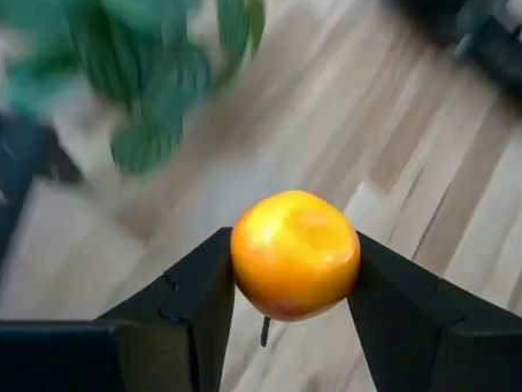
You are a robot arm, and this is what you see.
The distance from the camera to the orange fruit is 85 millimeters.
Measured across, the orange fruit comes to 32 millimeters.
